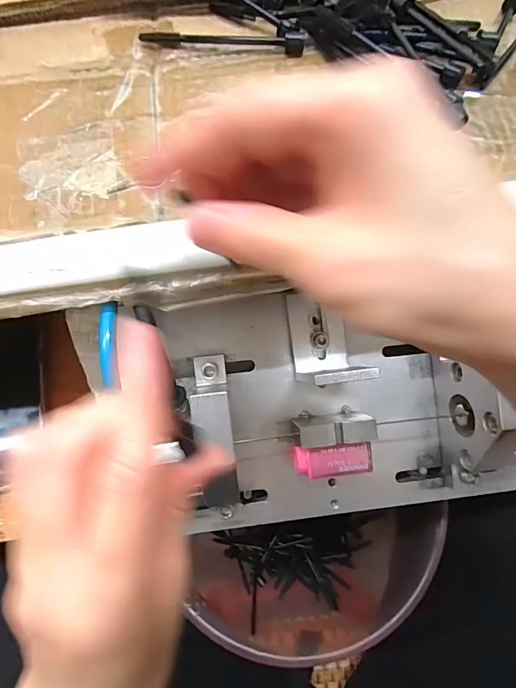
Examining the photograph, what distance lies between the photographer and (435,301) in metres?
0.10

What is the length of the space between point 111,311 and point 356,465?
175 mm

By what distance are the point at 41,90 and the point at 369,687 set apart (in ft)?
1.88

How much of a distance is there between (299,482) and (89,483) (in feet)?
0.63

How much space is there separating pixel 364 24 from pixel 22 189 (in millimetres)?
214

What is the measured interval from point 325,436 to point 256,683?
0.959 ft

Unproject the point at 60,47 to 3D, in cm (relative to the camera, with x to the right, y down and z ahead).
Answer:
(-12.3, -18.4, 24.4)

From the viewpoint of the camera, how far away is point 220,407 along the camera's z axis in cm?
20.0

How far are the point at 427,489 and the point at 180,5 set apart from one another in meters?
0.36

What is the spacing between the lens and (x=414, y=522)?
1.598ft

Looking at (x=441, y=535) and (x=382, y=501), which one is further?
(x=441, y=535)

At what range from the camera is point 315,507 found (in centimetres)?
27.1

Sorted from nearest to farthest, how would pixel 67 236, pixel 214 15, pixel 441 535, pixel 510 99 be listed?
pixel 67 236
pixel 510 99
pixel 214 15
pixel 441 535

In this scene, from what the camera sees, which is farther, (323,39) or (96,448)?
(323,39)

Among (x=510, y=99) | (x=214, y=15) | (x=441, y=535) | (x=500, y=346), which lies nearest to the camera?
(x=500, y=346)

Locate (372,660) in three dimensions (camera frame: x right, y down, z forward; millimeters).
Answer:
(120, 334, 413)

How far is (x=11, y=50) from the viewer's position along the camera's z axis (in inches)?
9.60

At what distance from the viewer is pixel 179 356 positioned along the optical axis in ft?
0.88

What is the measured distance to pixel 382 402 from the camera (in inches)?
10.84

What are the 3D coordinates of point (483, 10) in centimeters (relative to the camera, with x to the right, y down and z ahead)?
(14.2, -21.0, 24.7)

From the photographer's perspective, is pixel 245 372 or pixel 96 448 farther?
pixel 245 372

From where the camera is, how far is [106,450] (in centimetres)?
11.0

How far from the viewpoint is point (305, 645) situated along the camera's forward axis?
1.443ft
